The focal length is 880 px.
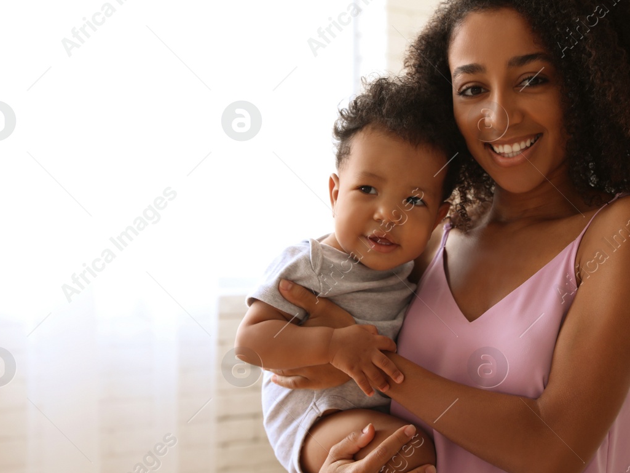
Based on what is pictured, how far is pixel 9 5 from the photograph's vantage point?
2.59m

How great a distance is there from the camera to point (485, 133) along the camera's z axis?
1.45 meters

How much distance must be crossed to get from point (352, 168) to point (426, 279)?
0.25 m

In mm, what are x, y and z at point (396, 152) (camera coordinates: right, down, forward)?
(140, -145, 1505)

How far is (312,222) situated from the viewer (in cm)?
349

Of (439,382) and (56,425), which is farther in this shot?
(56,425)

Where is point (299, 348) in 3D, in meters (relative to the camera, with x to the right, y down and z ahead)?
(-0.02, 0.18, 1.40)

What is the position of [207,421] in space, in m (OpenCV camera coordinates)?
(-0.37, 0.64, 3.05)

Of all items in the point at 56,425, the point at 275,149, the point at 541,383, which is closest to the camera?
the point at 541,383

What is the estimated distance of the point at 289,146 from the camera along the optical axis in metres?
3.41

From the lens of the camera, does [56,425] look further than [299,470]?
Yes

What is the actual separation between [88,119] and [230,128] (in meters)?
0.58

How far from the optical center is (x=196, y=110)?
3.06 meters

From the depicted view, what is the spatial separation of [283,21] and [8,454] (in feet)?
6.01

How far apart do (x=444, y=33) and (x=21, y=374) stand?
1.63 meters

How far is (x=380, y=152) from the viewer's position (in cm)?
151

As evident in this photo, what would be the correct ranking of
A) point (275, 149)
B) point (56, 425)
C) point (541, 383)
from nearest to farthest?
point (541, 383), point (56, 425), point (275, 149)

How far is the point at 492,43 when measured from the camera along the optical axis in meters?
1.44

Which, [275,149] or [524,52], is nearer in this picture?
[524,52]

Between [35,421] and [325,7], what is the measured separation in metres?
1.94

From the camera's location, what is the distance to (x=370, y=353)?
53.0 inches

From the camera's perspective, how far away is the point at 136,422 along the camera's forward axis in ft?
9.46

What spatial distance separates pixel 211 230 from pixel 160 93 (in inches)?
19.8
